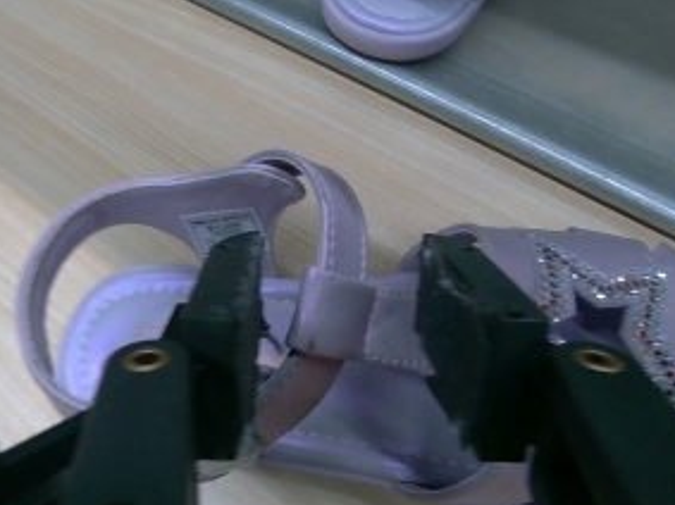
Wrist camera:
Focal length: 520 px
Can you tell how far the sandal seen at (626, 306) is from the camera? Reply in plain English.
Answer:
The sandal seen at (626, 306) sits 11.8 cm from the camera.
What distance separates the point at (649, 8) from the camera? Reply in plain English.
Answer:
The point at (649, 8) has a depth from the camera of 21.4 cm.
Need to know the nearer one: the point at (199, 1) or the point at (504, 196). Reply in plain English.
Answer:
In the depth comparison of the point at (199, 1) and the point at (504, 196), the closer one is the point at (504, 196).
How far does the point at (428, 101) lie from the point of view of this shot? Reply in plain English.
Answer:
In camera coordinates, the point at (428, 101) has a depth of 18.7 cm.
am i right that the point at (208, 29) is further from camera than the point at (218, 482)
(Y/N)
Answer:
Y
How far do you reckon the point at (504, 196) is from the sandal seen at (626, 306)? Reply in plain English.
Answer:
The Euclidean distance from the point at (504, 196) to the sandal seen at (626, 306) measures 7.0 cm.
Find the real distance, not the image one, between the point at (218, 482) and the point at (67, 10). Reply in plain English.
Answer:
The actual distance between the point at (218, 482) and the point at (67, 10) is close to 20.7 cm.
please estimate depth for the point at (67, 10)
Reply in plain English.
Answer:
The distance between the camera and the point at (67, 10) comes out to 21.8 cm.
